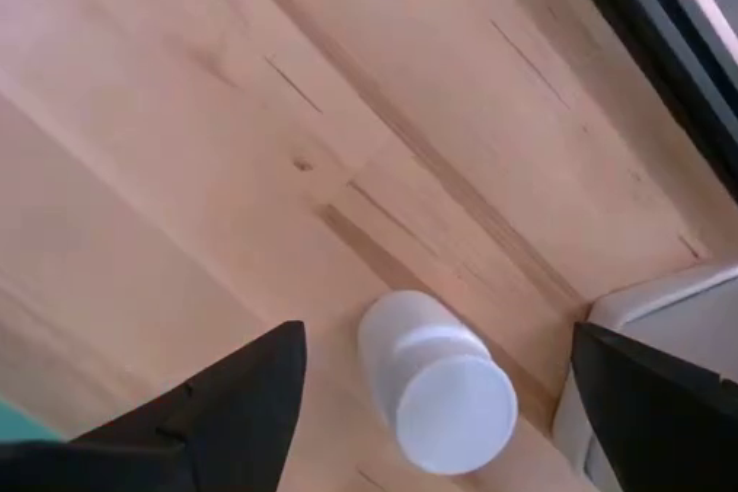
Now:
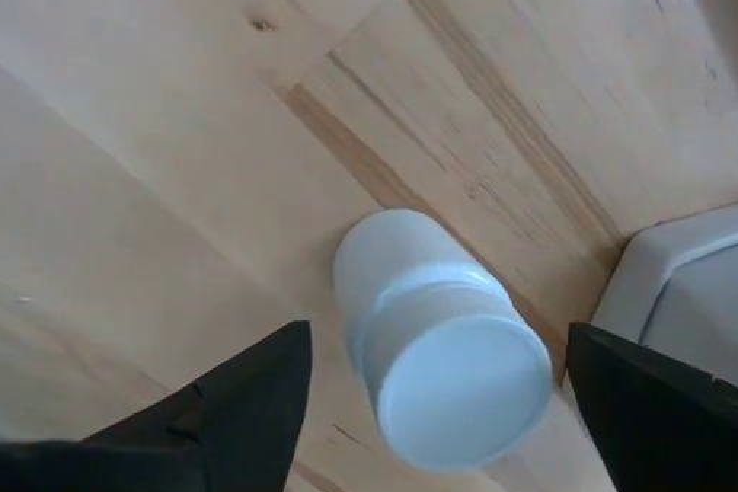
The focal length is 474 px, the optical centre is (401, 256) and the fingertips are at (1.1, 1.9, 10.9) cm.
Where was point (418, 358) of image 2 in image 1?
[423, 386]
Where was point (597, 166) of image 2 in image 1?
[557, 251]
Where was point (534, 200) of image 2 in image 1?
[510, 277]
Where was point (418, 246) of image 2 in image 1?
[420, 314]
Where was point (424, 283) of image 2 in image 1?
[424, 338]
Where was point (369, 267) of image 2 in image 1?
[383, 330]
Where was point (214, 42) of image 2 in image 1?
[271, 178]
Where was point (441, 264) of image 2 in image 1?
[438, 325]
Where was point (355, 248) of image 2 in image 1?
[373, 319]
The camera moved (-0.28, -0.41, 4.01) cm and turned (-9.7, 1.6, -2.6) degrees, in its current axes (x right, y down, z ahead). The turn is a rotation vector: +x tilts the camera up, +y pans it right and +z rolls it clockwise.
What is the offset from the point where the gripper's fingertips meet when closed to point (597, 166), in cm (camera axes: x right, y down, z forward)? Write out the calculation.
Same point in image 1: (557, 251)
Lens distortion: small
With the camera's turn undone = (557, 251) rotated by (9.7, -1.6, 2.6) degrees = (547, 177)
Parallax in x = 547 - 597 = -50 px
Pixels from centre = 547 - 401 = 146 px
Depth = (focal length × move right - pixels from centre × move ahead) / parallax = (474 × (-0.28) - 146 × 4.01) / (-50) = (-132.72 - 585.46) / (-50) = -718.18 / (-50) = 14.4 cm
Right of the camera = (x - centre x) × depth / focal length = (597 - 401) × 14.4 / 474 = 6.0 cm
Down from the camera = (y - centre y) × depth / focal length = (166 - 256) × 14.4 / 474 = -2.7 cm
From the fingertips = (right, down, depth) - fingertips = (6.0, -2.7, 14.4) - (1.1, 1.9, 10.9) = (4.9, -4.6, 3.5) cm
Between the fingers? no
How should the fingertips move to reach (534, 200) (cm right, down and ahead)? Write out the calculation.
Same point in image 1: (510, 277)
Lens distortion: small
With the camera's turn undone = (510, 277) rotated by (9.7, -1.6, 2.6) degrees = (497, 201)
Parallax in x = 497 - 534 = -37 px
Pixels from centre = 497 - 401 = 96 px
Depth = (focal length × move right - pixels from centre × move ahead) / parallax = (474 × (-0.28) - 96 × 4.01) / (-37) = (-132.72 - 384.96) / (-37) = -517.68 / (-37) = 14.0 cm
Right of the camera = (x - centre x) × depth / focal length = (534 - 401) × 14.0 / 474 = 3.9 cm
Down from the camera = (y - centre y) × depth / focal length = (200 - 256) × 14.0 / 474 = -1.7 cm
From the fingertips = (right, down, depth) - fingertips = (3.9, -1.7, 14.0) - (1.1, 1.9, 10.9) = (2.8, -3.6, 3.1) cm
Between the fingers? no
